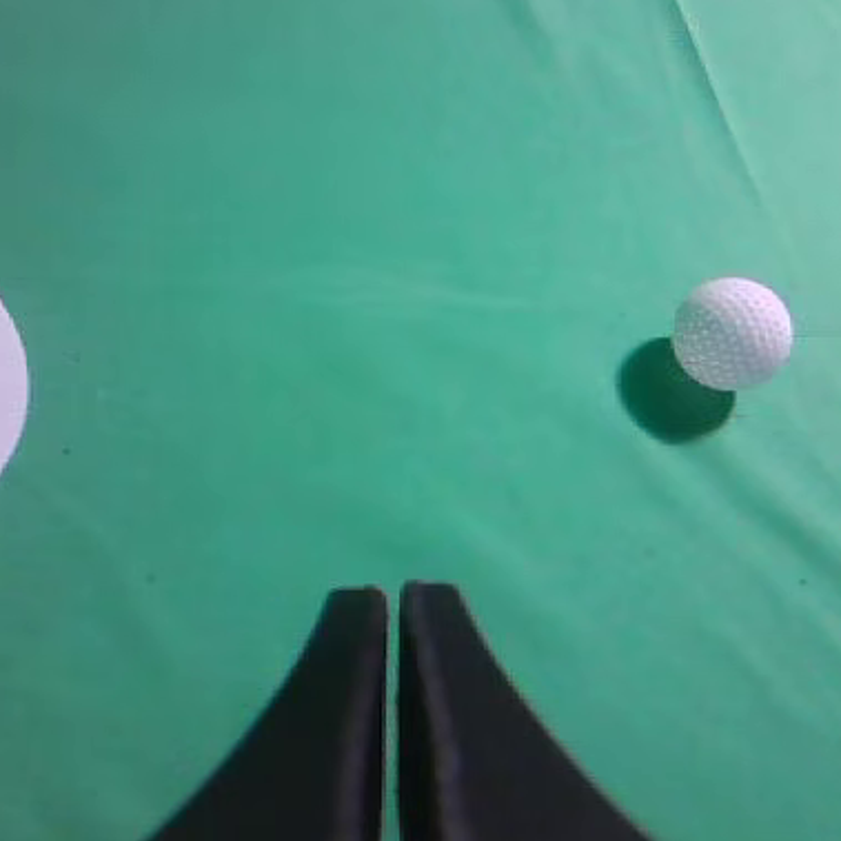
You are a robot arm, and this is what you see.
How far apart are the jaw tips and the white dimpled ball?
27.6 cm

